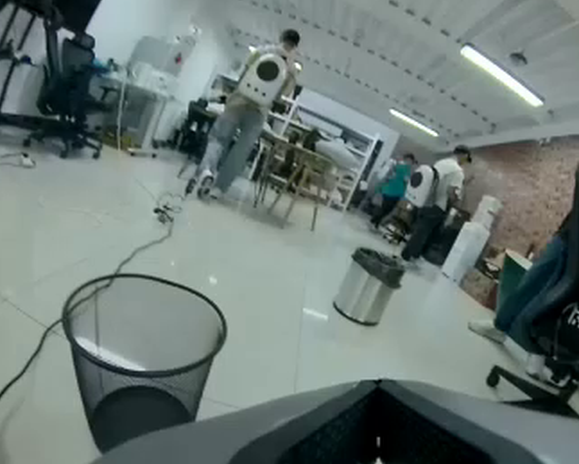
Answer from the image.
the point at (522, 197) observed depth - 2.57 meters
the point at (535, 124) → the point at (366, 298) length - 4.08 meters
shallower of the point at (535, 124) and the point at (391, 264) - The point at (391, 264)
